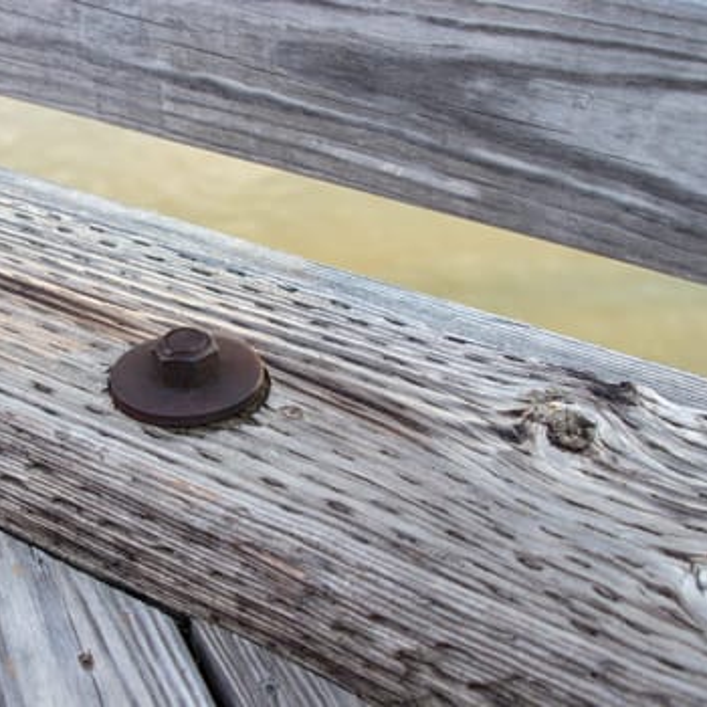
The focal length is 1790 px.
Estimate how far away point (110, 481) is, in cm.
76.9
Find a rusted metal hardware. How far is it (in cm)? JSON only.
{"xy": [188, 378], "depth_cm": 80.3}
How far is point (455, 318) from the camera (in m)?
0.873
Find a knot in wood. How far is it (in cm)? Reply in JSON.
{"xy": [560, 421], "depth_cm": 78.4}
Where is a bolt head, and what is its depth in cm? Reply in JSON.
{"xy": [186, 358], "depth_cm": 79.8}
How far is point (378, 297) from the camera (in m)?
0.891
